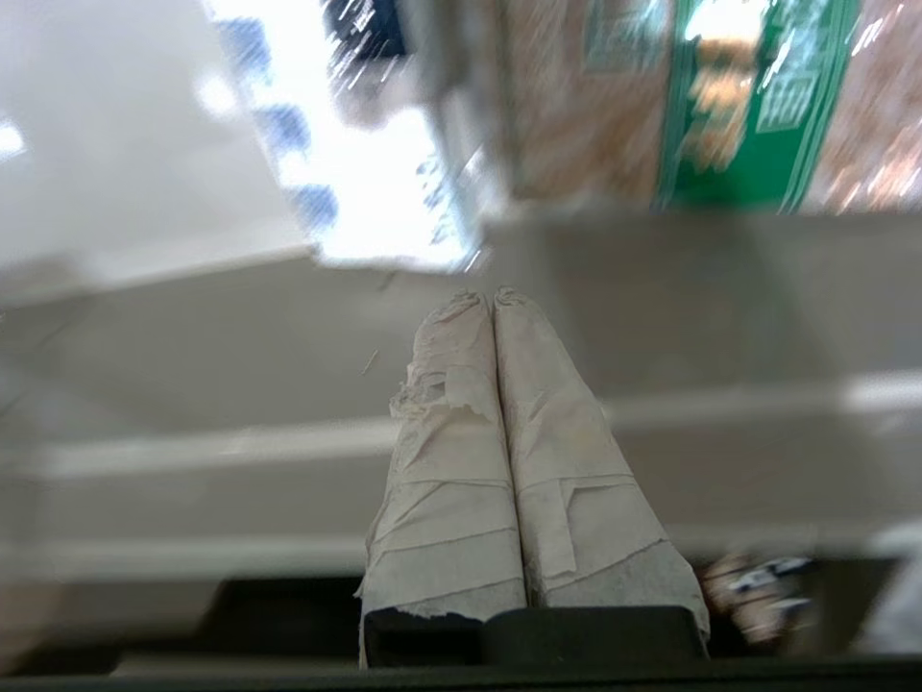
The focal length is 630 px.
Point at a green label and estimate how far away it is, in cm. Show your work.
Pixel: (761, 49)
Endpoints: (669, 94), (832, 109)
Size in the image = sqrt((832 - 669)^2 + (109 - 94)^2) = 164 px
Real size: about 6.9 cm
Distance = focal length * real size / size in the image = 630 * 6.9 / 164 = 26.5 cm
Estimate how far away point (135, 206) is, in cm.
38.9
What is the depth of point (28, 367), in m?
0.424
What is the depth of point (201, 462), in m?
0.339
